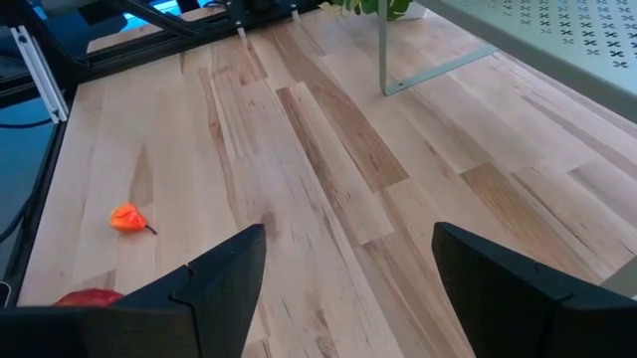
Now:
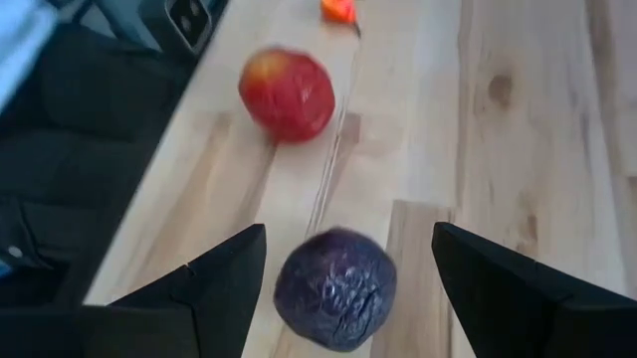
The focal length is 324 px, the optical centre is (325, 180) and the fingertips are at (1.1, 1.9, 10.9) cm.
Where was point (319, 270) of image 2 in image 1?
out of view
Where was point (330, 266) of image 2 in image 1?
out of view
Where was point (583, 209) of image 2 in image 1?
[347, 285]
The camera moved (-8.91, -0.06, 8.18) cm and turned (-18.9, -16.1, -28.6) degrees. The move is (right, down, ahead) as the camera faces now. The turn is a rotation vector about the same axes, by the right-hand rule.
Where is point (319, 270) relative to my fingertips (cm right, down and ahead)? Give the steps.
Match in image 1: out of view, so can't triangulate
Depth ≈ 15.0 cm
Right of the camera = (x − centre x) × depth / focal length = (319 − 325) × 15.0 / 324 = -0.3 cm
Down from the camera = (y − centre y) × depth / focal length = (270 − 180) × 15.0 / 324 = 4.2 cm
Offset = (right, down, depth) − fingertips = (-0.3, 4.2, 15.0) − (1.1, 1.9, 10.9) = (-1.4, 2.3, 4.1) cm
Between the fingers? no
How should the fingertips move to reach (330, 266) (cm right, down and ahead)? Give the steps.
Match in image 1: out of view, so can't triangulate
Depth ≈ 15.1 cm
Right of the camera = (x − centre x) × depth / focal length = (330 − 325) × 15.1 / 324 = 0.2 cm
Down from the camera = (y − centre y) × depth / focal length = (266 − 180) × 15.1 / 324 = 4.0 cm
Offset = (right, down, depth) − fingertips = (0.2, 4.0, 15.1) − (1.1, 1.9, 10.9) = (-0.9, 2.1, 4.2) cm
Between the fingers? no
